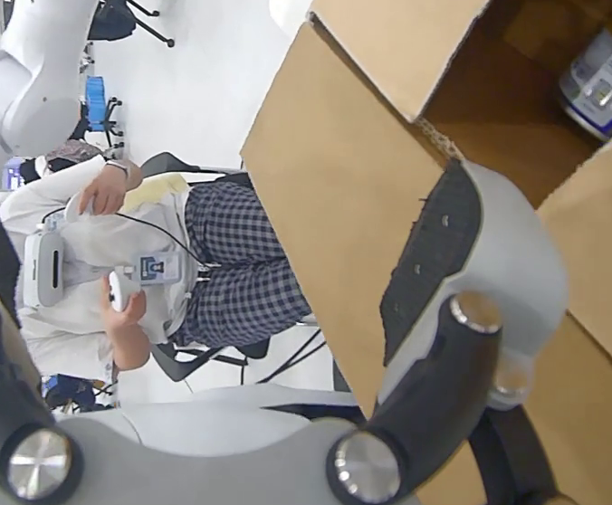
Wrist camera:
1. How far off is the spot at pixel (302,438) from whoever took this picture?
I'd say 6.6 centimetres.
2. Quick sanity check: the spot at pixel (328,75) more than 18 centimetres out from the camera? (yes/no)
Yes
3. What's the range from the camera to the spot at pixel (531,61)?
About 30.4 centimetres.
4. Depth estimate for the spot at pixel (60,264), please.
About 82.7 centimetres.
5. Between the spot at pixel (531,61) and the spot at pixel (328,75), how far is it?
That's roughly 15.5 centimetres.
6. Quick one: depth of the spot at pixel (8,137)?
Depth: 39.4 centimetres.
